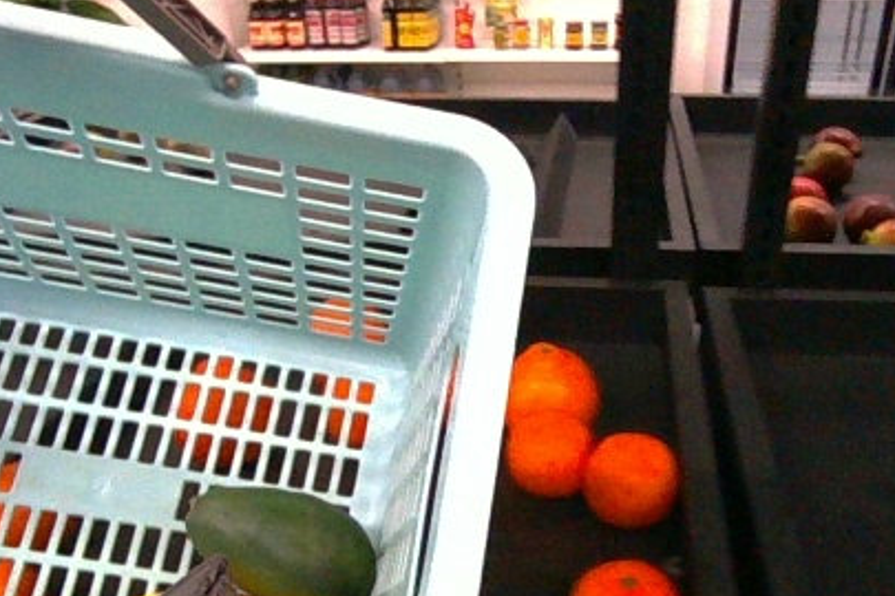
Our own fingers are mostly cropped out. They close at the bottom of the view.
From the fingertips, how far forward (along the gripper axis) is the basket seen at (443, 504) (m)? Roughly 0.173 m ahead of the tips.
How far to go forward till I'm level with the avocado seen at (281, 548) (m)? Around 0.245 m forward.
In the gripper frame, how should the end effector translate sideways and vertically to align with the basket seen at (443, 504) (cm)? The gripper should go 3.2 cm left and 12.5 cm down.
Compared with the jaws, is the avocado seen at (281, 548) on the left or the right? I'd say left.
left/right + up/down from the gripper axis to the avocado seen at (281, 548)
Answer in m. Go 0.117 m left and 0.208 m down.
